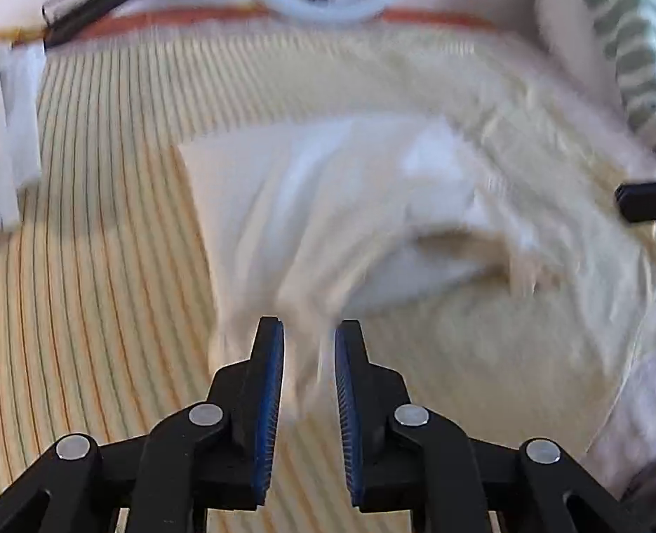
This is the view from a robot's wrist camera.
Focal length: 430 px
Point to a white garment. -> (326, 215)
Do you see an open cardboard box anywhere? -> no
Find a striped bed cover and give the pixel. -> (24, 340)
